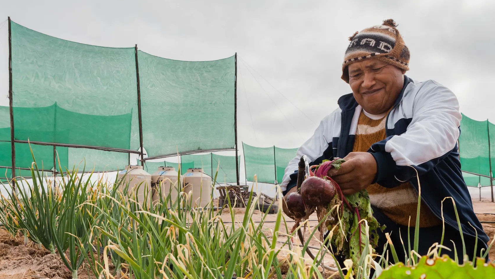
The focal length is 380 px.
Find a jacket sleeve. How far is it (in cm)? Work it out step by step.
Position in the image: (420, 137)
Edges: (383, 185), (454, 94)
Size in pixels = sqrt((454 - 383)^2 + (185 - 94)^2) = 115 px
Physical size: about 35.8 cm
Distance = focal length * physical size / size in pixels = 380 * 35.8 / 115 = 118.3 cm
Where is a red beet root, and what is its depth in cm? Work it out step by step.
Position in the image: (317, 191)
Edges: (301, 190), (336, 192)
Size in pixels = sqrt((336 - 301)^2 + (192 - 190)^2) = 35 px
Physical size: about 9.1 cm
Distance = focal length * physical size / size in pixels = 380 * 9.1 / 35 = 98.8 cm
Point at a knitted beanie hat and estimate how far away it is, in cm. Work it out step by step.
Position in the image: (377, 47)
Edges: (344, 53), (404, 41)
Size in pixels = sqrt((404 - 344)^2 + (53 - 41)^2) = 61 px
Physical size: about 23.2 cm
Distance = focal length * physical size / size in pixels = 380 * 23.2 / 61 = 144.5 cm
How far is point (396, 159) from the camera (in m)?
1.128
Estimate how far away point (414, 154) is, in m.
1.146
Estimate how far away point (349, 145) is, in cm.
165.2
